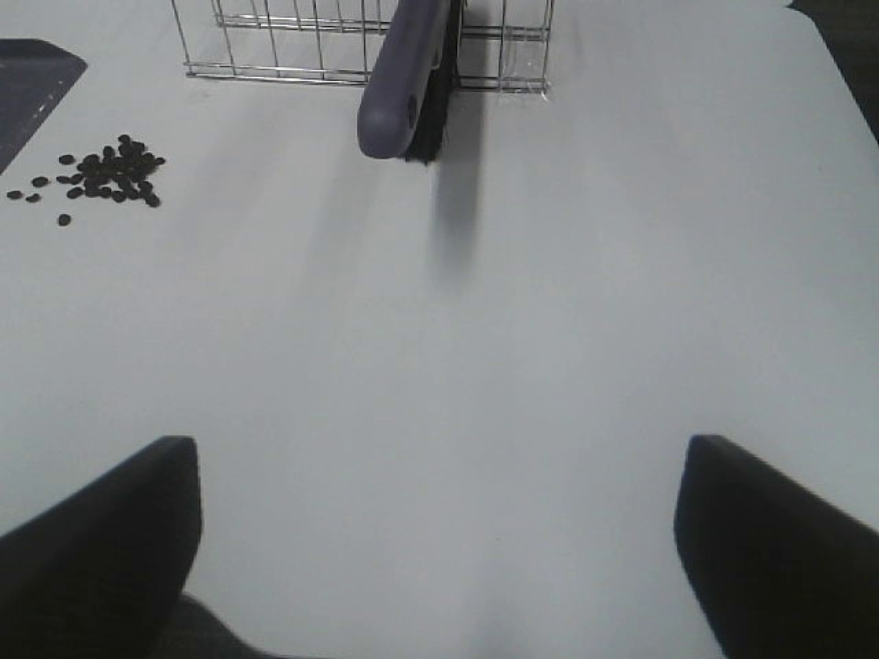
1. Question for the scene: gripper goes 50 cm ahead in its facing direction — is the brush @ column 405, row 77 still beyond it?
No
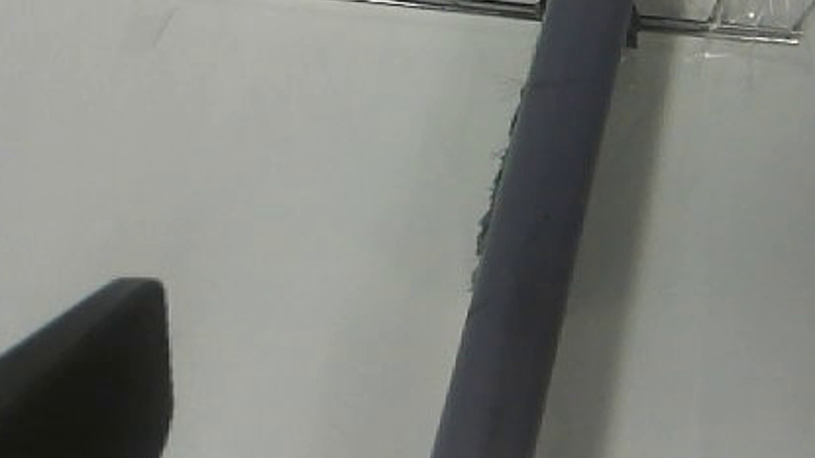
2. Question for the scene: gripper goes 28 cm ahead in its facing direction — is the brush handle @ column 554, row 187 still beyond it?
No
